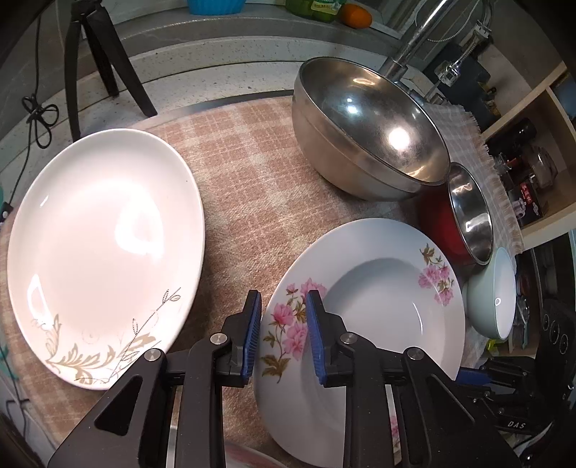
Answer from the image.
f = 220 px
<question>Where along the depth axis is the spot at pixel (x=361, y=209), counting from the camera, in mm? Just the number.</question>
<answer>184</answer>
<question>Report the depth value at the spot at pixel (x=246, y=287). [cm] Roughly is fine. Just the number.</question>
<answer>14</answer>
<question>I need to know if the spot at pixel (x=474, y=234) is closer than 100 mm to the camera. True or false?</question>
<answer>false</answer>
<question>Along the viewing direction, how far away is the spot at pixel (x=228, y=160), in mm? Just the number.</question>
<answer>166</answer>
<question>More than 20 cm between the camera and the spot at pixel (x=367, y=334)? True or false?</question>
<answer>false</answer>
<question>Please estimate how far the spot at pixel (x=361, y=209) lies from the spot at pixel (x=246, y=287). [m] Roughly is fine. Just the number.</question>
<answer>0.12</answer>
